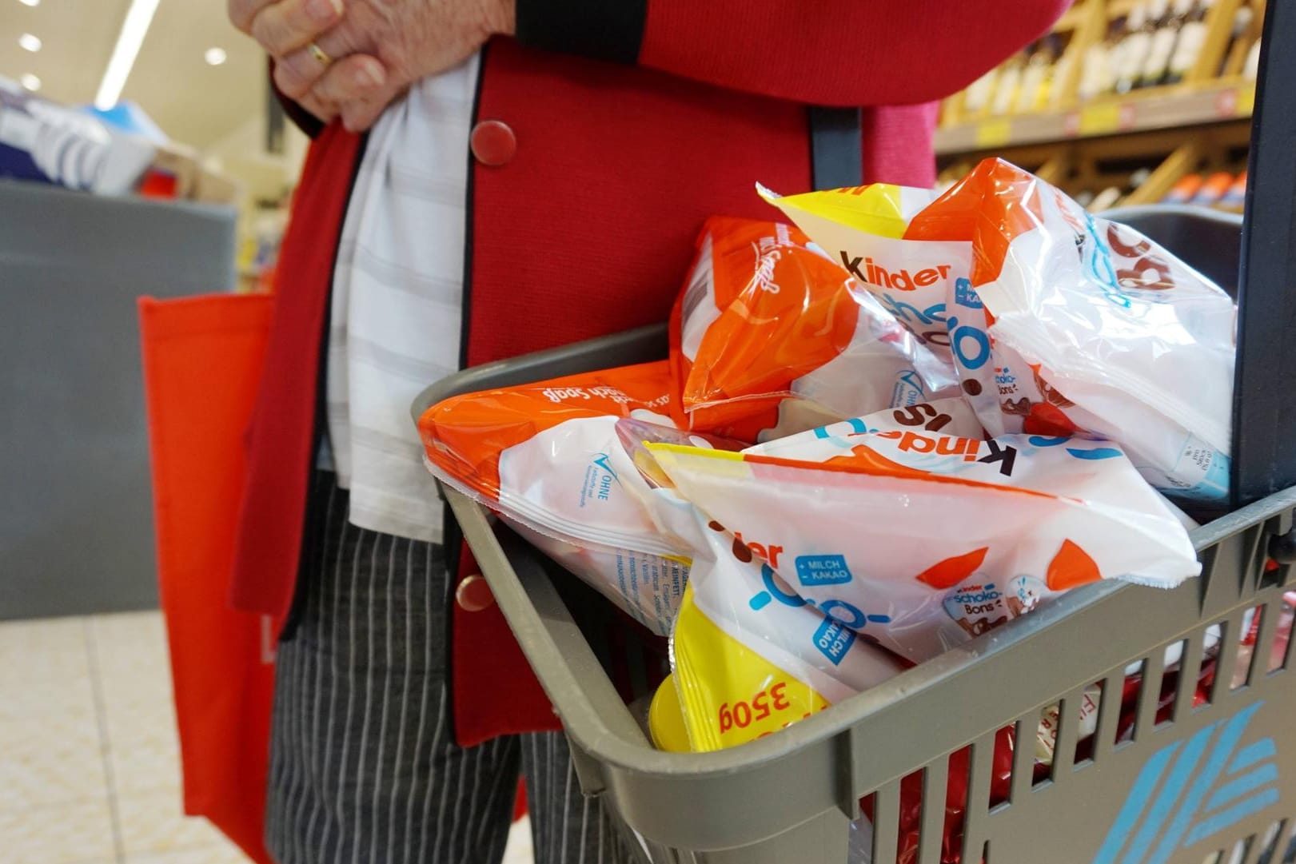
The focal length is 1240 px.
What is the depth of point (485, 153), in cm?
73.9
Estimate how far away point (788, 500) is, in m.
0.50
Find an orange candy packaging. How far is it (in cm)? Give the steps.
Position in the image: (787, 338)
Edges: (675, 302), (953, 392)
Span in the image = sqrt((953 - 675)^2 + (392 - 302)^2) = 292 px
True span: about 15.5 cm
Depth = focal length * true span / span in the image = 1240 * 15.5 / 292 = 65.8 cm
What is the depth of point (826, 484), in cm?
50.1
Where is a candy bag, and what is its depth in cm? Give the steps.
Position in the image: (936, 525)
Edges: (679, 490), (1189, 540)
Span in the image = sqrt((1189 - 679)^2 + (540 - 490)^2) = 512 px
True span: about 20.8 cm
Depth = focal length * true span / span in the image = 1240 * 20.8 / 512 = 50.4 cm
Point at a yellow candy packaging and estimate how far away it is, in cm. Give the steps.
Position in the image: (757, 652)
Edges: (682, 605), (843, 698)
Span in the image = sqrt((843 - 682)^2 + (698 - 605)^2) = 186 px
True span: about 7.7 cm
Depth = focal length * true span / span in the image = 1240 * 7.7 / 186 = 51.3 cm
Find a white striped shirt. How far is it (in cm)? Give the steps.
Position in the image: (400, 300)
Edges: (373, 530), (428, 79)
Span in the image = sqrt((428 - 373)^2 + (530 - 79)^2) = 454 px
True span: about 28.6 cm
Depth = focal length * true span / span in the image = 1240 * 28.6 / 454 = 78.1 cm
